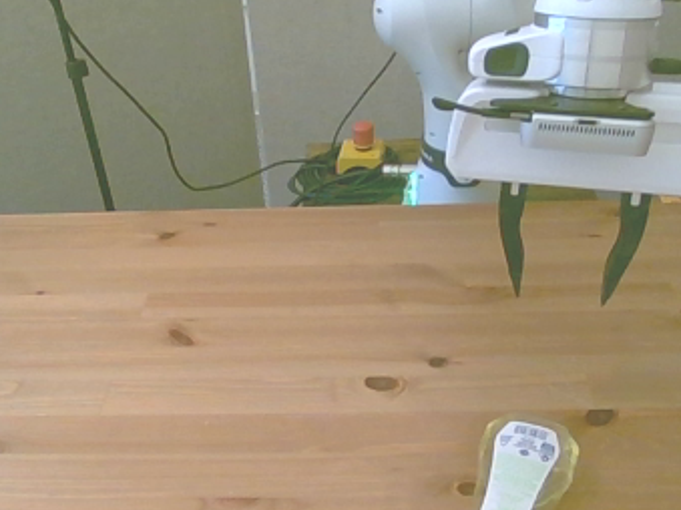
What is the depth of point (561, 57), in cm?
53.7
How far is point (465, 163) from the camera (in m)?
0.604
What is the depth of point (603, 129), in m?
0.572
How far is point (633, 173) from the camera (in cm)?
57.6
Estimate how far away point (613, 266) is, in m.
0.614
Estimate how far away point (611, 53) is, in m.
0.526
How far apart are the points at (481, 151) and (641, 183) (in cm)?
11.8
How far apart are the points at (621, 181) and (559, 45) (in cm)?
11.4
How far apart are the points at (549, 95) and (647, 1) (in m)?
0.088
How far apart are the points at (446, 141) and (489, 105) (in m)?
0.041
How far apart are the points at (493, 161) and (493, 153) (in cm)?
0.6
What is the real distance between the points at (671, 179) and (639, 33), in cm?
11.0
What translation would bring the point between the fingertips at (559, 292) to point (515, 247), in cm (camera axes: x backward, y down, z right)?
1.7, -3.5, -3.9
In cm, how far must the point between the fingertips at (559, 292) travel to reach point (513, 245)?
5.8
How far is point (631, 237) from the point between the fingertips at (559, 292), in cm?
7.4
